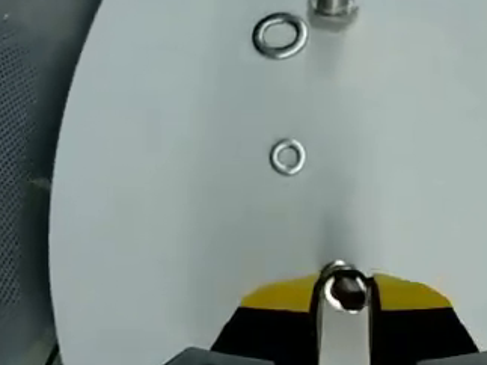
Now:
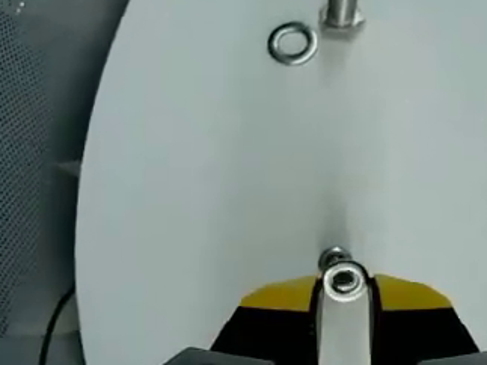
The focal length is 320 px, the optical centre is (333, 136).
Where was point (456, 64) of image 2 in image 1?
[455, 52]
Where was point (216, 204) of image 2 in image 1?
[201, 214]
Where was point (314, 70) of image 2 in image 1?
[304, 62]
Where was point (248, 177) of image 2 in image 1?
[235, 182]
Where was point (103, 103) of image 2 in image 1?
[76, 107]
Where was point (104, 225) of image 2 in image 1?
[82, 242]
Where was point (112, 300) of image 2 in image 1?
[95, 324]
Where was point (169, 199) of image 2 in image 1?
[150, 211]
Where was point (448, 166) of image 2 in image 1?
[454, 161]
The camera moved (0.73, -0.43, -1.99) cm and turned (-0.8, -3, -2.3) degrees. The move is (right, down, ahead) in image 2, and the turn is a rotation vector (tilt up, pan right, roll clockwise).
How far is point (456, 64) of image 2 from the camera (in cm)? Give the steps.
Same point in image 1: (455, 52)
Lens distortion: too large to triangulate
Estimated depth: about 22.3 cm
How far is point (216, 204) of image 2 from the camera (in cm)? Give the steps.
Same point in image 1: (201, 214)
Lens distortion: too large to triangulate
Estimated depth: about 19.0 cm
